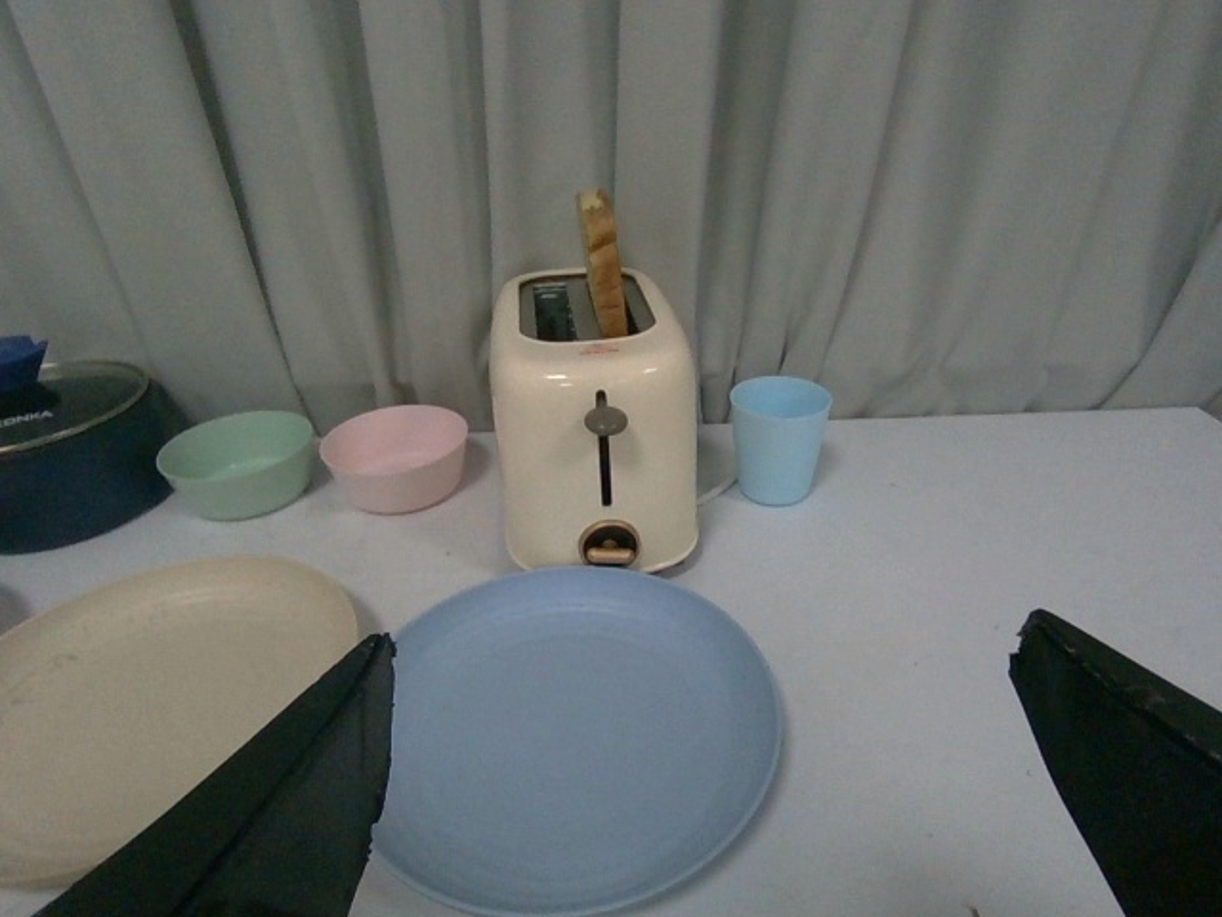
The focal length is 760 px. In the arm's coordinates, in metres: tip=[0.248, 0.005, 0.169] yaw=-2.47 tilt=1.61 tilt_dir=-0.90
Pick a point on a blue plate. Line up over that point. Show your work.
Blue plate: at (573, 736)
Spot straight below the gripper: below the image
Gap right in the image ≈ -0.038 m
Gap up in the image ≈ 0.216 m
Image right, in the arm's axes = (cos(yaw), sin(yaw)) = (cos(-2.47), sin(-2.47)) = (-0.783, -0.622)
Image up, in the arm's axes = (-sin(yaw), cos(yaw)) = (0.622, -0.783)
Move = gap right × image right + gap up × image up = -0.038 × (-0.783, -0.622) + 0.216 × (0.622, -0.783) = (0.164, -0.145) m
Goal = tip + move = (0.248, 0.005) + (0.164, -0.145) = (0.412, -0.140) m
Distance to move = √(0.164² + (-0.145)²) = 0.219 m
Lined up already (within 0.02 m)? 0.219 ≥ 0.02, so no
